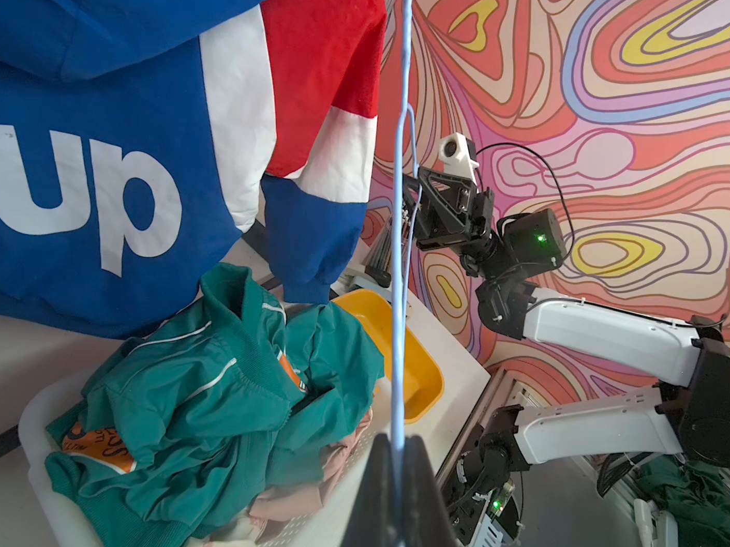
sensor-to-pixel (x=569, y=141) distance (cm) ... 63.1
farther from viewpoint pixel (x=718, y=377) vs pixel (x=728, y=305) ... pixel (x=728, y=305)
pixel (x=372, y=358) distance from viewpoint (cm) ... 48.9
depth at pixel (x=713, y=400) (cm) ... 34.0
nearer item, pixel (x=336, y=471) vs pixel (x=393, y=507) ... pixel (x=393, y=507)
